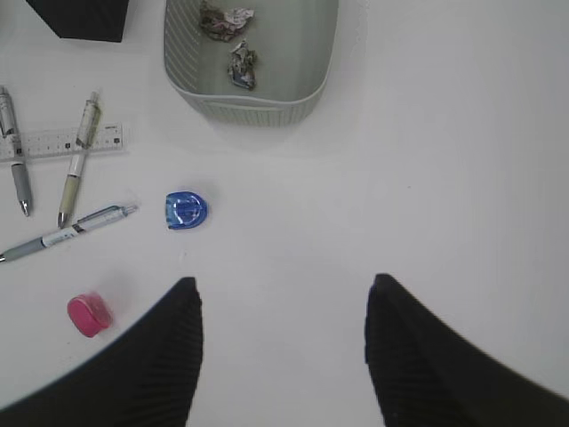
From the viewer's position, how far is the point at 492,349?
16.66 inches

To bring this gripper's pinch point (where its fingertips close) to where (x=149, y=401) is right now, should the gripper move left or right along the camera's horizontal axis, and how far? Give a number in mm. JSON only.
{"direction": "left", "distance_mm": 22}

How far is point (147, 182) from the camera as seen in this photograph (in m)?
0.460

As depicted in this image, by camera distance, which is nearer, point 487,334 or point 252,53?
point 487,334

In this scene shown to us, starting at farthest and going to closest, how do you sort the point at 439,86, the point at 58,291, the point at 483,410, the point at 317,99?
1. the point at 439,86
2. the point at 58,291
3. the point at 317,99
4. the point at 483,410

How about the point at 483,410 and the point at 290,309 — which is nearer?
the point at 483,410

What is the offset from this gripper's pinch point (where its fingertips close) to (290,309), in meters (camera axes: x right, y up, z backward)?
(0.005, -0.086, -0.311)

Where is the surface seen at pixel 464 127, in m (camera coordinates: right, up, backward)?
(0.191, 0.074, -0.470)

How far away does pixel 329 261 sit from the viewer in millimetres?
441

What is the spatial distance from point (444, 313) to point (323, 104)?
0.814 ft

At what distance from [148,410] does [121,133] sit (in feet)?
1.402

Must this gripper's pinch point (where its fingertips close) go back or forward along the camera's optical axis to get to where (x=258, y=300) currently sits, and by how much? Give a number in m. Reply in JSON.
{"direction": "forward", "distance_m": 0.313}

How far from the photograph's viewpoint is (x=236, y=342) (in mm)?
426

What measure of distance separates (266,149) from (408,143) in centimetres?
15.2

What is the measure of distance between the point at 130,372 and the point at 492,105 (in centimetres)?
48.8

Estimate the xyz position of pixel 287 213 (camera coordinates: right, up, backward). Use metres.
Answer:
(0.002, -0.018, -0.452)

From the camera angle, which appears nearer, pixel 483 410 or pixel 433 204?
pixel 483 410

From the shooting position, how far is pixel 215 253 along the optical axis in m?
0.445

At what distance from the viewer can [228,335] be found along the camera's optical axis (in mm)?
428

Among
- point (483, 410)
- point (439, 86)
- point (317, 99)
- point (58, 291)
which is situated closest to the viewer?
point (483, 410)

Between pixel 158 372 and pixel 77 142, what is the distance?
43.3 cm

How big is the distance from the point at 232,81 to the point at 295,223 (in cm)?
16.9

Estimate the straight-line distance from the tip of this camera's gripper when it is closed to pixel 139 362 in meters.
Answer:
0.051

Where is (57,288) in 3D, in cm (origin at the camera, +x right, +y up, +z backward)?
(-22.8, -9.2, -43.9)

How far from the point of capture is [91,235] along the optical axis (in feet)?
1.476

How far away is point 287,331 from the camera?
428 millimetres

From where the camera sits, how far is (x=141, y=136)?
0.471 meters
